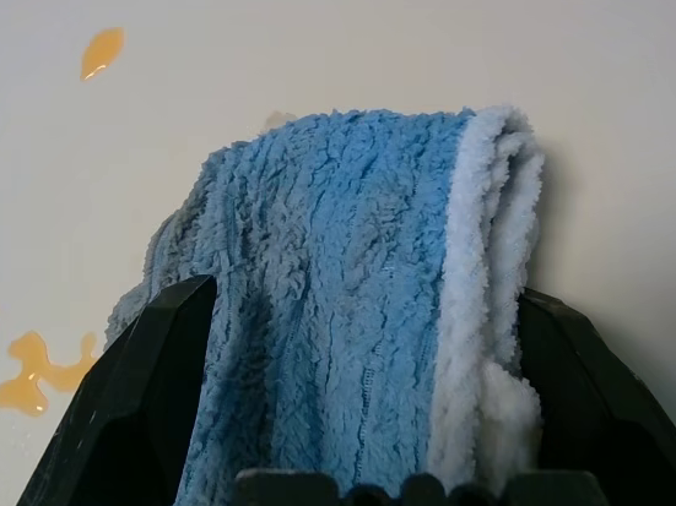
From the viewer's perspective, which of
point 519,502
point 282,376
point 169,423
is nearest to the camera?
point 519,502

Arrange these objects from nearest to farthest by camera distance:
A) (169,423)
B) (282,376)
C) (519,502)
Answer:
(519,502)
(169,423)
(282,376)

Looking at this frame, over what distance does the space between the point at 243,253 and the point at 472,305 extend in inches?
2.30

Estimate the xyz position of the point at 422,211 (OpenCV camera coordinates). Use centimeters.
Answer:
(1.9, -0.9, 11.0)

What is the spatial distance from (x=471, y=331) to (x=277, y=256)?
0.164 ft

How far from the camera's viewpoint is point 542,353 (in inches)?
3.82

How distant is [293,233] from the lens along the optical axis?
0.120 metres

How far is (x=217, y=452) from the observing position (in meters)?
0.112

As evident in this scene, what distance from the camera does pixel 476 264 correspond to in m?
0.100

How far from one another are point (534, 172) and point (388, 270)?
39 mm

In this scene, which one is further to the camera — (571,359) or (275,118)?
(275,118)

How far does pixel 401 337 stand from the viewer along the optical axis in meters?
0.105

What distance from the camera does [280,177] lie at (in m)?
0.126

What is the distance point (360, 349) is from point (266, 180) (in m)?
0.050

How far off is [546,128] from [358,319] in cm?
7.0

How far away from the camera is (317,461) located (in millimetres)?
108

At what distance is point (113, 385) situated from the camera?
0.242ft

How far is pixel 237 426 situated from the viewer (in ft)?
0.373

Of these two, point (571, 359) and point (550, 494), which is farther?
point (571, 359)

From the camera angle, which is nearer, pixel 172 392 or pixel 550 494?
pixel 550 494

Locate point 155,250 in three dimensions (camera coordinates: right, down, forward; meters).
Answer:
(-0.052, -0.001, 0.134)

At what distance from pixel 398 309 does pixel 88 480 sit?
67 mm

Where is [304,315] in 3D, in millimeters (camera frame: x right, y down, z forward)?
(-8, 15, 115)
